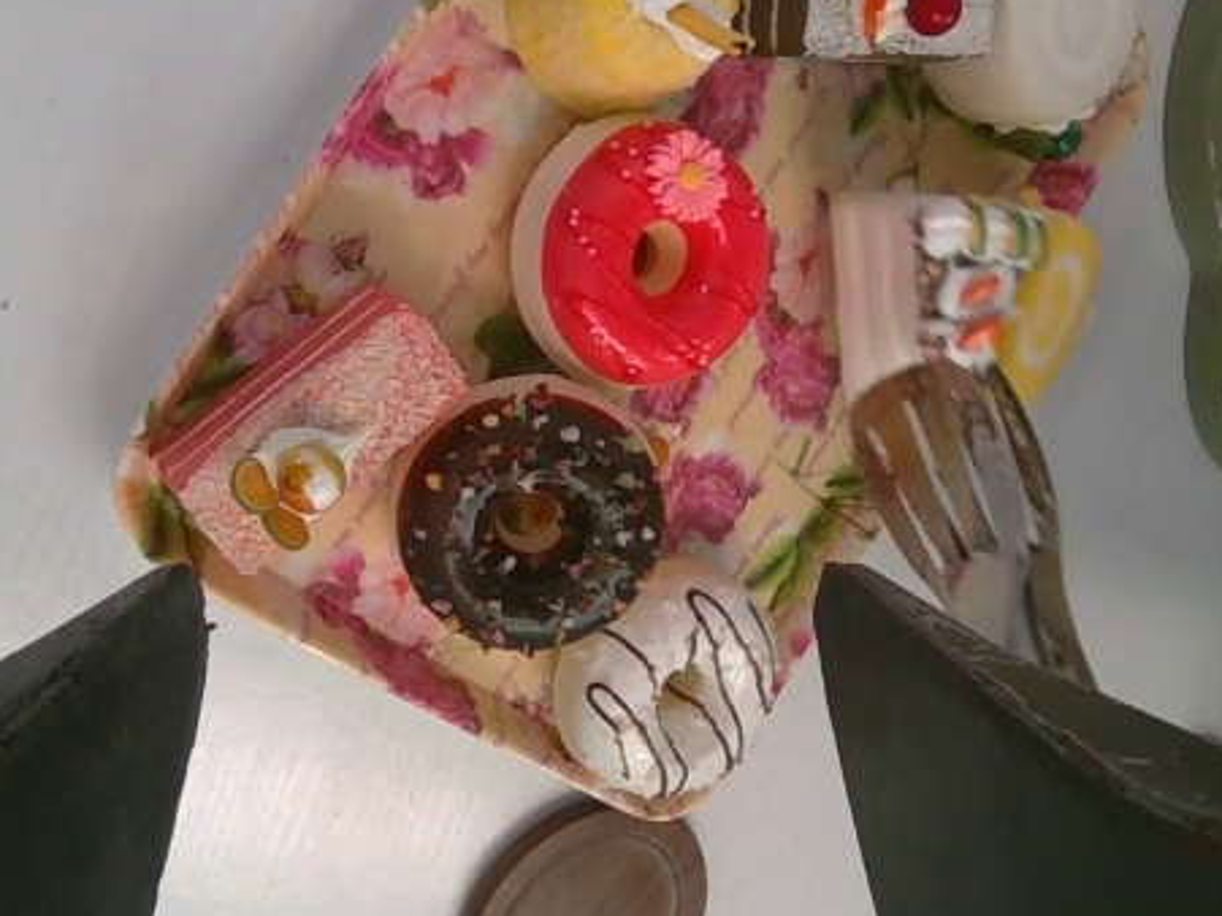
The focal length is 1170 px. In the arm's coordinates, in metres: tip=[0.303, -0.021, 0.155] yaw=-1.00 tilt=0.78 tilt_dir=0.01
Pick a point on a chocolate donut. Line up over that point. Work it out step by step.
Chocolate donut: pixel (529, 491)
Where the gripper would land: (268, 423)
Error right in the picture ≈ 0.063 m
Error up in the picture ≈ -0.025 m
Picture right, in the arm's axes = (cos(yaw), sin(yaw)) = (cos(-1.00), sin(-1.00)) = (0.540, -0.841)
Picture up, in the arm's axes = (-sin(yaw), cos(yaw)) = (0.841, 0.540)
Move = error right · picture right + error up · picture up = 0.063 · (0.540, -0.841) + (-0.025) · (0.841, 0.540) = (0.013, -0.066) m
Goal = tip + move = (0.303, -0.021) + (0.013, -0.066) = (0.316, -0.087) m
Length of the move = √(0.013² + (-0.066)²) = 0.067 m
Lined up to begin with (within 0.02 m)? 0.067 ≥ 0.02, so no
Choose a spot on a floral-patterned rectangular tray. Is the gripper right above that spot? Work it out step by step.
Floral-patterned rectangular tray: pixel (402, 207)
Where the gripper would land: (268, 423)
Error right in the picture ≈ 0.044 m
Error up in the picture ≈ 0.042 m
Picture right, in the arm's axes = (cos(yaw), sin(yaw)) = (cos(-1.00), sin(-1.00)) = (0.540, -0.841)
Picture up, in the arm's axes = (-sin(yaw), cos(yaw)) = (0.841, 0.540)
Move = error right · picture right + error up · picture up = 0.044 · (0.540, -0.841) + 0.042 · (0.841, 0.540) = (0.059, -0.014) m
Goal = tip + move = (0.303, -0.021) + (0.059, -0.014) = (0.362, -0.035) m
Length of the move = √(0.059² + (-0.014)²) = 0.061 m
Lined up (within 0.02 m)? 0.061 ≥ 0.02, so no
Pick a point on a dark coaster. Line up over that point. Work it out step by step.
Dark coaster: pixel (592, 892)
Where the gripper would land: (268, 423)
Error right in the picture ≈ 0.102 m
Error up in the picture ≈ -0.169 m
Picture right, in the arm's axes = (cos(yaw), sin(yaw)) = (cos(-1.00), sin(-1.00)) = (0.540, -0.841)
Picture up, in the arm's axes = (-sin(yaw), cos(yaw)) = (0.841, 0.540)
Move = error right · picture right + error up · picture up = 0.102 · (0.540, -0.841) + (-0.169) · (0.841, 0.540) = (-0.087, -0.177) m
Goal = tip + move = (0.303, -0.021) + (-0.087, -0.177) = (0.216, -0.198) m
Length of the move = √((-0.087)² + (-0.177)²) = 0.197 m
Lined up to begin with (within 0.02 m)? 0.197 ≥ 0.02, so no
